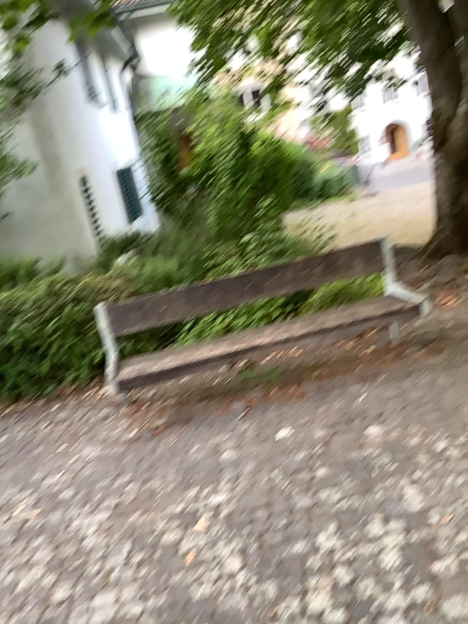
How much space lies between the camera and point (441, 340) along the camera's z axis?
15.1ft

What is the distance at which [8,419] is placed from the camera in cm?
481

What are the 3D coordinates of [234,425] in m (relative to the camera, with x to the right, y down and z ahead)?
(0.00, 0.66, 3.86)

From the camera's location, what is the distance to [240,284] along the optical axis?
451 centimetres

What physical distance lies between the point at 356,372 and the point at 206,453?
134 cm

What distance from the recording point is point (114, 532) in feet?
9.52

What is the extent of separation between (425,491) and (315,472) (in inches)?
21.0

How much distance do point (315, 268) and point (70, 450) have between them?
6.63 feet

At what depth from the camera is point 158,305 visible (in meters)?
4.40

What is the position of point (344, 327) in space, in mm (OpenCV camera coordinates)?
(686, 100, 4186)

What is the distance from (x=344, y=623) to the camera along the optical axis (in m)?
2.09

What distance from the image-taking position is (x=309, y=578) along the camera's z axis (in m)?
2.33

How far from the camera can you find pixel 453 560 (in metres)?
2.29

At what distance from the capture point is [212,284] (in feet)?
14.7

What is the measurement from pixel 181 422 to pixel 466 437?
66.7 inches

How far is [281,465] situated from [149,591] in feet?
3.28

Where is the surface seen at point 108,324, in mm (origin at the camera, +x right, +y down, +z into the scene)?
(-813, 83, 4320)

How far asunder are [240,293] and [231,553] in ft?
7.10
